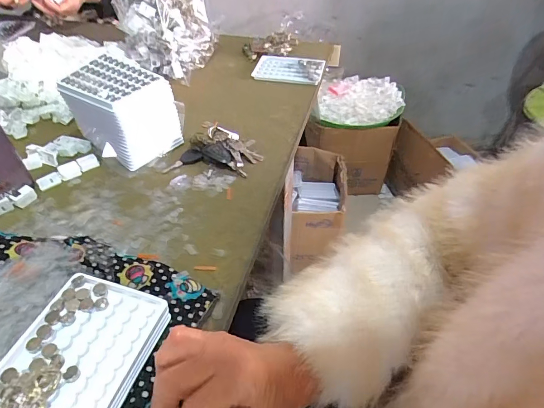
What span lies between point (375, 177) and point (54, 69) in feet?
3.627

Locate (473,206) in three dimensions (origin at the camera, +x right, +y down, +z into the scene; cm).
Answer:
(16.5, 0.3, 30.1)

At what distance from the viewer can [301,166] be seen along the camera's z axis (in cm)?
124.7

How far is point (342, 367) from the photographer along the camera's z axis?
0.916ft

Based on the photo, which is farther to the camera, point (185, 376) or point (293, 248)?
point (293, 248)

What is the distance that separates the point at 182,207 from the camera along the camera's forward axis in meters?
0.437

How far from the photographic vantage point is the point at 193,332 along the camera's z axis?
0.283 m

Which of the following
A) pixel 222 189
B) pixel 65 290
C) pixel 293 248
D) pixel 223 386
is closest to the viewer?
pixel 223 386

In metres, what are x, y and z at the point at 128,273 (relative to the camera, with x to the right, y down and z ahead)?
(-0.147, 0.071, 0.361)

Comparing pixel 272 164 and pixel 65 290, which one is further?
pixel 272 164

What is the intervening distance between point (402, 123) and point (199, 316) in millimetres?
1170

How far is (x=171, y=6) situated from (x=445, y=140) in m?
1.253

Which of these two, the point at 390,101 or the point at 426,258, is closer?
the point at 426,258

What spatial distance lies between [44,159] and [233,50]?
17.63 inches

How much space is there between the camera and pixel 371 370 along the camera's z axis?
0.936 ft

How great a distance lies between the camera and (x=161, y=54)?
69.3cm

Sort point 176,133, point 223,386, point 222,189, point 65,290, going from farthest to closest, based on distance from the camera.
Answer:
point 176,133 > point 222,189 > point 65,290 > point 223,386

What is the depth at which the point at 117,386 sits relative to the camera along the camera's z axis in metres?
0.260

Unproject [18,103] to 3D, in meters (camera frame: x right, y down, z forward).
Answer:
(-0.419, -0.167, 0.587)

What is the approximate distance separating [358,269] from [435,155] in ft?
3.926

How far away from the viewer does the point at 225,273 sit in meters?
0.366

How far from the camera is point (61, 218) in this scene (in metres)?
0.428

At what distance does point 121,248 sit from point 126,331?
12.2 centimetres
